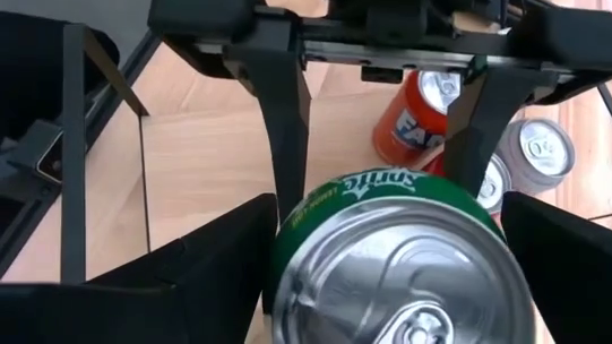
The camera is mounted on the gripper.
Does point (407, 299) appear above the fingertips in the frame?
No.
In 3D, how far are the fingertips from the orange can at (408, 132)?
0.222 metres.
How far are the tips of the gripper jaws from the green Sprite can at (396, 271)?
0.039 metres.
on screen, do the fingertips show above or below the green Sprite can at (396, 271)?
Above.
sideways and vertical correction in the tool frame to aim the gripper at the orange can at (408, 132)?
0.033 metres to the right, then 0.050 metres down.
